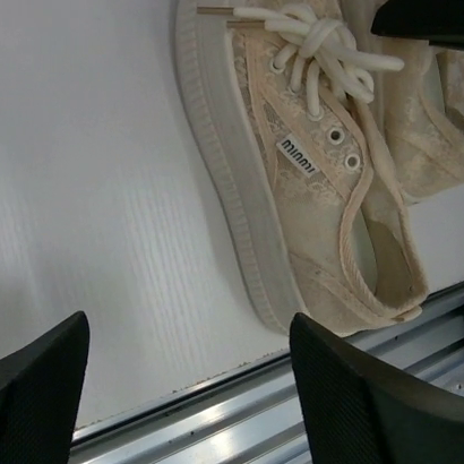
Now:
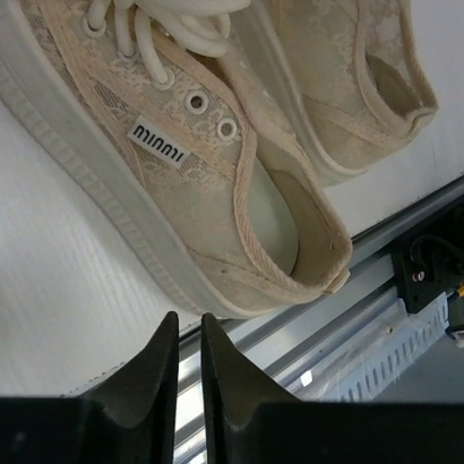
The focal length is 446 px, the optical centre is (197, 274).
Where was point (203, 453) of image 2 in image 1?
out of view
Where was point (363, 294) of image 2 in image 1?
[434, 350]
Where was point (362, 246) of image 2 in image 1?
[435, 305]
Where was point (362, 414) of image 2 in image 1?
on the gripper
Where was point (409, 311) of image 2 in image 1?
out of view
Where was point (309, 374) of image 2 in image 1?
hidden
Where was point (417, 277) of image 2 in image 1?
out of view
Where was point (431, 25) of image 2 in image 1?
out of view
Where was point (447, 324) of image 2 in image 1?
out of view
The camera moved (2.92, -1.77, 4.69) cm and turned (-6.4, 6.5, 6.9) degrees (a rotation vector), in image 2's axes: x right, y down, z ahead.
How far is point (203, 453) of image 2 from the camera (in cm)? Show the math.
Same point in image 1: out of view, so can't triangulate
Depth by eye ≈ 27.6 cm
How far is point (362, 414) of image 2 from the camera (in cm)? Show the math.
Same point in image 1: it moves with the camera, so can't triangulate
Depth by eye ≈ 3.4 cm
